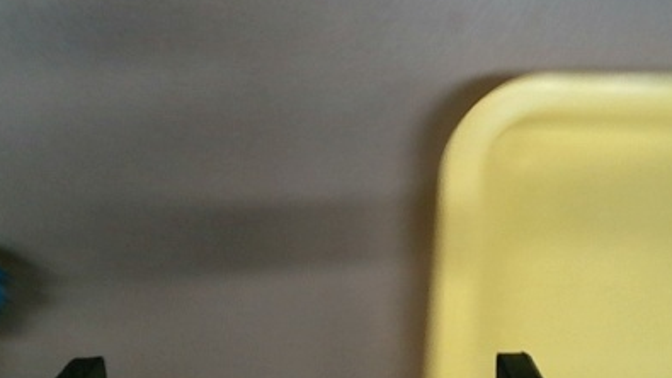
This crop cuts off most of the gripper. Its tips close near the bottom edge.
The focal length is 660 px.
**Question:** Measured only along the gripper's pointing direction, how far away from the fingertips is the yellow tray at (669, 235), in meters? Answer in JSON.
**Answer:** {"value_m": 0.118}

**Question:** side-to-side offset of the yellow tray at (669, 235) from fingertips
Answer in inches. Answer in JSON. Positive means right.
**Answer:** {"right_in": 6.0}

